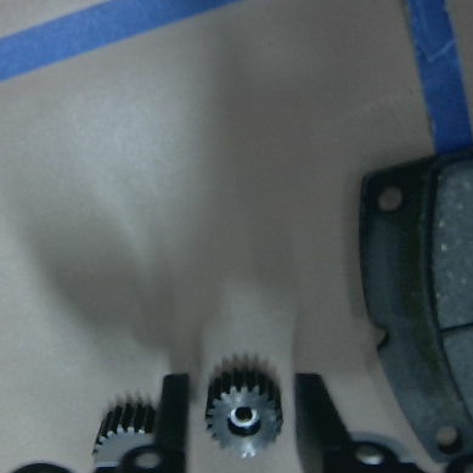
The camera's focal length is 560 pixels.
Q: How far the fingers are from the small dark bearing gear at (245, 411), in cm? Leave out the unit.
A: 0.4
